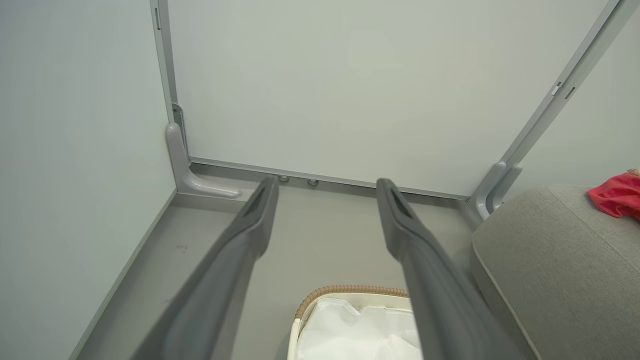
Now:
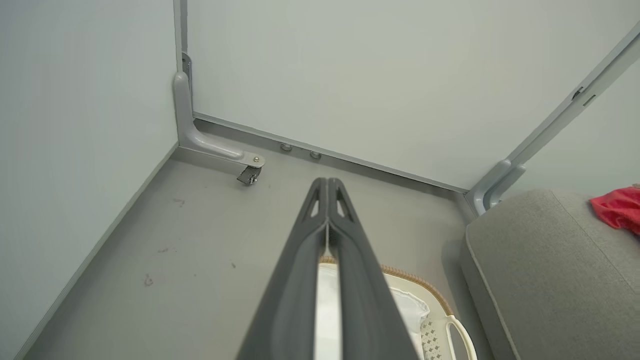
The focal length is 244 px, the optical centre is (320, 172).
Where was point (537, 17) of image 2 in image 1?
[501, 25]
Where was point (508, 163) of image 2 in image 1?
[503, 164]
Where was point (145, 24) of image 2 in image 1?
[133, 87]
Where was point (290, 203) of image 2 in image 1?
[292, 233]
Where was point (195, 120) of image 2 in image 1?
[191, 164]
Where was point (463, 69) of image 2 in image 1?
[440, 82]
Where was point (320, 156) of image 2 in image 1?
[317, 182]
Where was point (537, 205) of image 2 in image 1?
[536, 205]
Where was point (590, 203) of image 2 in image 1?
[588, 195]
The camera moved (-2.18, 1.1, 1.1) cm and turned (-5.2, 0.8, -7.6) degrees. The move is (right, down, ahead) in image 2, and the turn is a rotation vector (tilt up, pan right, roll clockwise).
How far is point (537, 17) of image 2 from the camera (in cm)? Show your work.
In image 1: (501, 25)
Lens distortion: too large to triangulate
Depth by eye ≈ 49.8 cm
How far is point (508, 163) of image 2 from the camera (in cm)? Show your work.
In image 1: (503, 164)
Lens distortion: small
Corrected for the turn = (503, 164) rotated by (5.2, -0.8, 7.6) degrees = (499, 166)
Shift in x = 499 - 508 = -9 px, too small to triangulate
Depth by eye ≈ 75.5 cm
